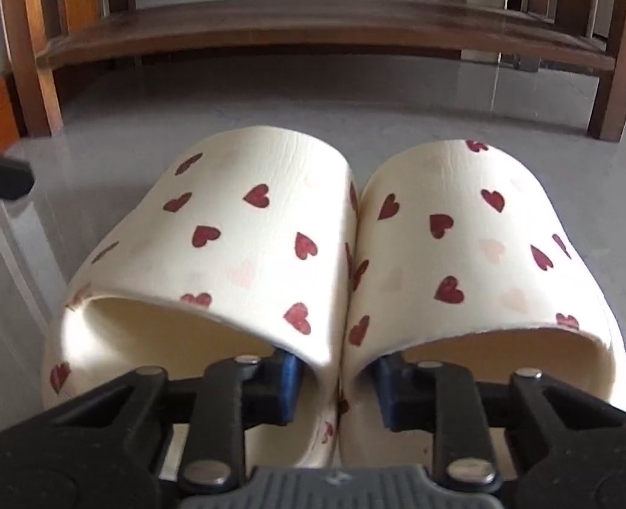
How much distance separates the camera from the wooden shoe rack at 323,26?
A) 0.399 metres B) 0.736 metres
A
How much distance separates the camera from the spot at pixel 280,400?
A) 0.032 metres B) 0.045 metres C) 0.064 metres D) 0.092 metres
D
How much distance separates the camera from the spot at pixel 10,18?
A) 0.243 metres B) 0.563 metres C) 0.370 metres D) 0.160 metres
C
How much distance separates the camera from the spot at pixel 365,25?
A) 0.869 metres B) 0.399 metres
B
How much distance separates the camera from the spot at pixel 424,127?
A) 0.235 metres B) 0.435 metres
B
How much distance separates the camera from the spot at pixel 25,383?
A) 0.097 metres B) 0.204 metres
B
